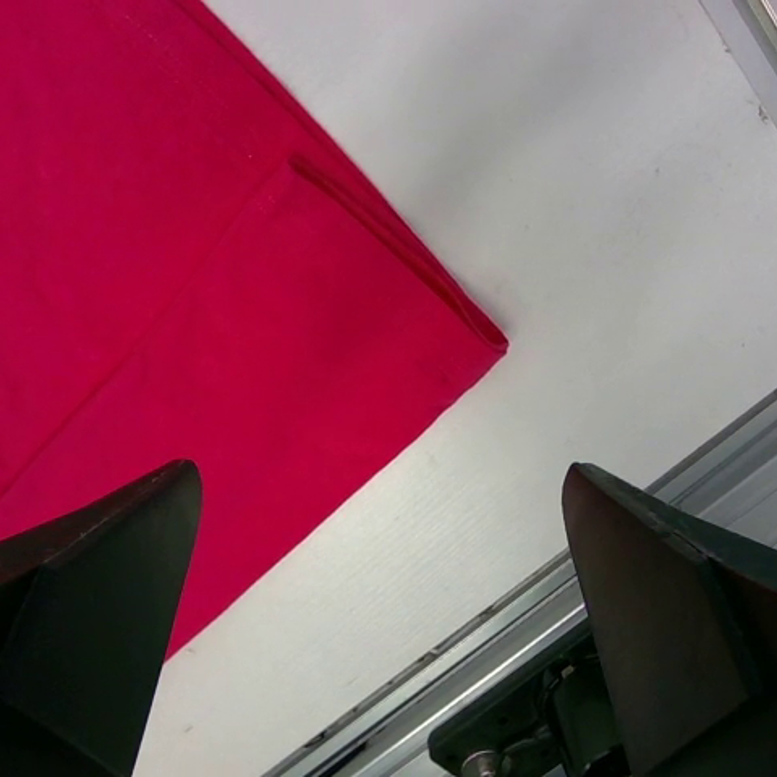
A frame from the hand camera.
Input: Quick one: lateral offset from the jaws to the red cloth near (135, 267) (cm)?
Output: Roughly 9.8 centimeters to the left.
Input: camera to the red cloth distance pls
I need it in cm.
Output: The depth is 25.9 centimeters.
